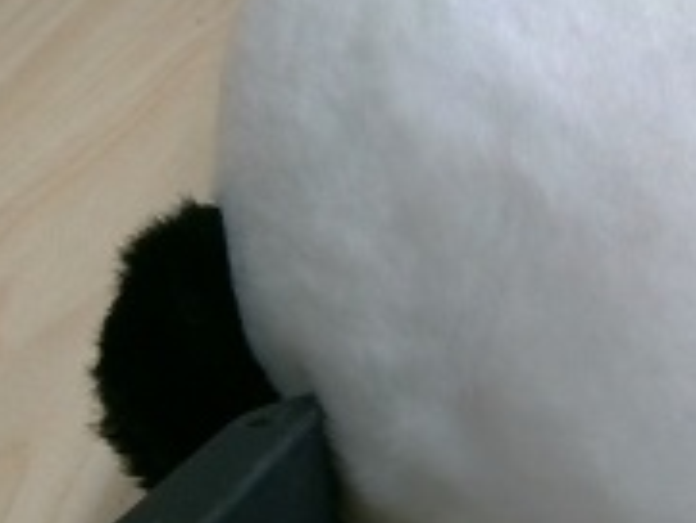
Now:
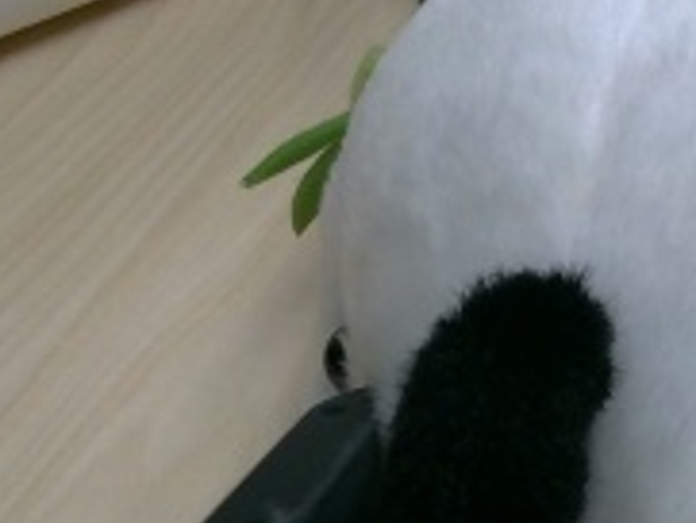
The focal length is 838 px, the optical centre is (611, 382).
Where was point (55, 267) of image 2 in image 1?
out of view
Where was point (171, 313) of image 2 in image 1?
[43, 162]
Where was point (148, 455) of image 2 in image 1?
[9, 322]
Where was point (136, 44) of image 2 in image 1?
out of view
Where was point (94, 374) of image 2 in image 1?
out of view
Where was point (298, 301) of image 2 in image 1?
[197, 156]
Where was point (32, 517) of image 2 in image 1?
out of view
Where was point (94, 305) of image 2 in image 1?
out of view
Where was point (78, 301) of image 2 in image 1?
out of view
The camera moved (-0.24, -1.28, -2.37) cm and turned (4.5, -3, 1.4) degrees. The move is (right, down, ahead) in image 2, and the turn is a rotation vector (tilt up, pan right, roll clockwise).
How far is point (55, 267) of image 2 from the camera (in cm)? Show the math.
Match in image 1: out of view, so can't triangulate
Depth by eye ≈ 22.1 cm
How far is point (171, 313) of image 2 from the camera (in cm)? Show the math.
Match in image 1: (43, 162)
Lens distortion: too large to triangulate
Depth by eye ≈ 21.8 cm
